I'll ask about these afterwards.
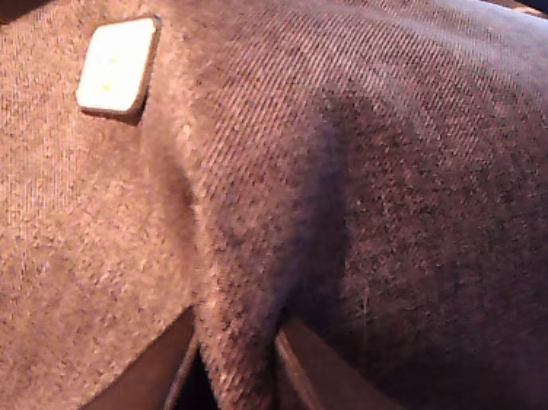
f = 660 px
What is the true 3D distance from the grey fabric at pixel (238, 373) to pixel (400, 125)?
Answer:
71 millimeters
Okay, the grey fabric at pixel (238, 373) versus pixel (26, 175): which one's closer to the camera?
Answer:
the grey fabric at pixel (238, 373)
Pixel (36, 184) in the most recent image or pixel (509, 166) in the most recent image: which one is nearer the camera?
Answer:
pixel (509, 166) in the most recent image
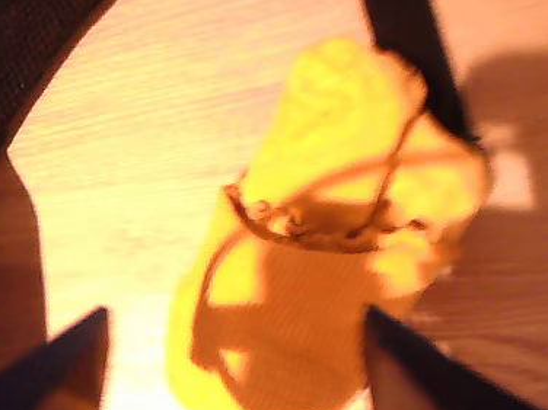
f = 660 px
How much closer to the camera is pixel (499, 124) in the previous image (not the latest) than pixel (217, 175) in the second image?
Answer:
103 millimeters
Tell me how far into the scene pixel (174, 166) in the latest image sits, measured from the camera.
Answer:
273 millimeters
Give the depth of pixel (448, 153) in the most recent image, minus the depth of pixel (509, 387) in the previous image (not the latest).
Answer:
73 millimeters
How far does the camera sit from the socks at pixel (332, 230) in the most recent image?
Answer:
236 millimeters
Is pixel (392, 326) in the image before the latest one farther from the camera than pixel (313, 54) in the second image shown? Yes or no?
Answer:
no
